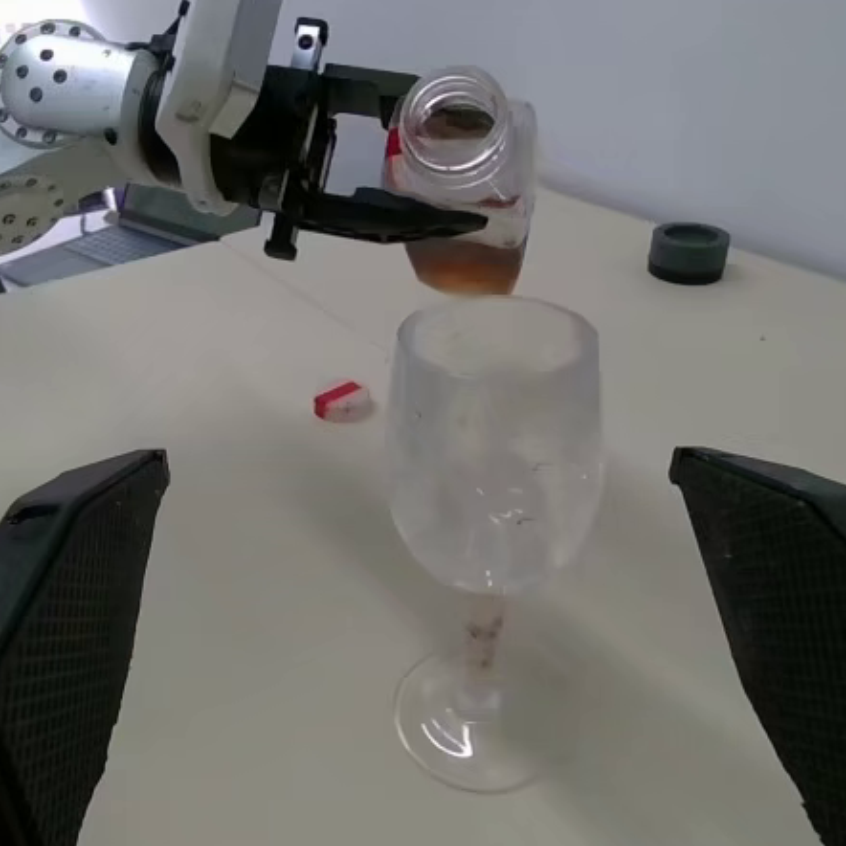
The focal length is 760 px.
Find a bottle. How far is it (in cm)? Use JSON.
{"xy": [483, 154], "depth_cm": 27.2}
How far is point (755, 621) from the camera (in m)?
0.084
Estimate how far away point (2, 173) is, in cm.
30.5
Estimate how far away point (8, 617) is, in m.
0.062
